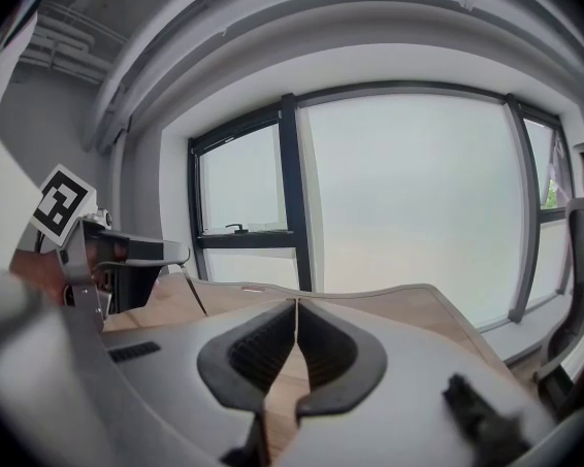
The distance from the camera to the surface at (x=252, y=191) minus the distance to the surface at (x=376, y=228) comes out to 0.223 m.
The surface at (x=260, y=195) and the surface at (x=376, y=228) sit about 0.750 m from each other.
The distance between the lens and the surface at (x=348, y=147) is 0.793 m.
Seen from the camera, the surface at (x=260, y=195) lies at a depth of 1.016 m.
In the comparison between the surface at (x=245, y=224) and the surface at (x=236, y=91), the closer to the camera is the surface at (x=236, y=91).
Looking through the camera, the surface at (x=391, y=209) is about 0.763 m away.
